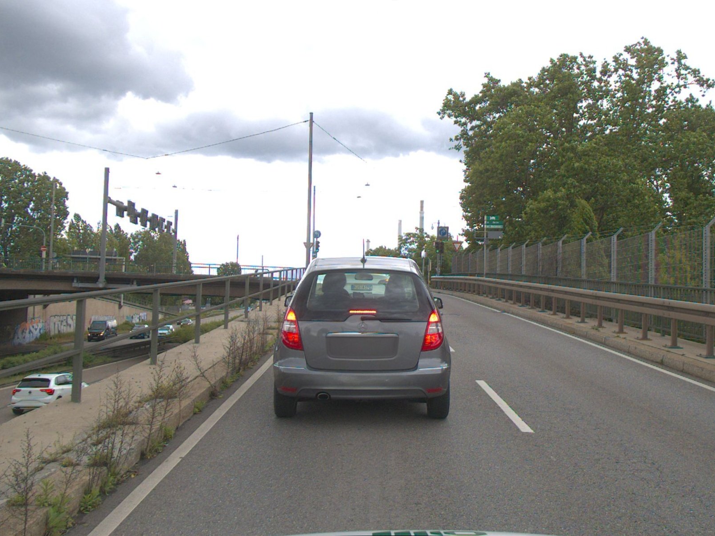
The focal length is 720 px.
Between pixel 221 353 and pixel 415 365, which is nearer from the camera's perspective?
pixel 415 365

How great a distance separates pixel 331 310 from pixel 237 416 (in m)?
1.36

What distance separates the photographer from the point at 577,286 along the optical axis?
812 inches

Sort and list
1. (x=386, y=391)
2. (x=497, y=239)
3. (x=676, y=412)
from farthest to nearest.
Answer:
(x=497, y=239)
(x=676, y=412)
(x=386, y=391)

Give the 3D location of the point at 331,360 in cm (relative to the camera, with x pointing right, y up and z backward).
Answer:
(-24, -83, -676)

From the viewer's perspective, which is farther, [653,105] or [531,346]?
[653,105]

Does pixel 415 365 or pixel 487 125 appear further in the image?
pixel 487 125

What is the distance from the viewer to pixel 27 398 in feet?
88.7

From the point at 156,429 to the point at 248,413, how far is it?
172 cm

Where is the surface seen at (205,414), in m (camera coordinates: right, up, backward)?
(-1.51, -1.39, -7.29)

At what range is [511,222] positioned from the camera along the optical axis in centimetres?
3875

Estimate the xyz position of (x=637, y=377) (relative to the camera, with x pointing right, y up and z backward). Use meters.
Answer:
(3.95, -1.48, -10.03)

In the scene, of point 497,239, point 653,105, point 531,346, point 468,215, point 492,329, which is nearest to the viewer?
point 531,346

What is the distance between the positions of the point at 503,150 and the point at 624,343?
22.8 meters

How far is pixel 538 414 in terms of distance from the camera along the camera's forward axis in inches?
291

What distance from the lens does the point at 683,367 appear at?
426 inches

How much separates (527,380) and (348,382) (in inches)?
151

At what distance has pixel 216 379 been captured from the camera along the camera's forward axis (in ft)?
27.9

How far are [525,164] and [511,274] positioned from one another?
35.1 ft

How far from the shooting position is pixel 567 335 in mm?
15765

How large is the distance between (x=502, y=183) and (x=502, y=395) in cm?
3082

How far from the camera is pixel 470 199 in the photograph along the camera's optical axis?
147ft

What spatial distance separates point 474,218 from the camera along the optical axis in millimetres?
42132
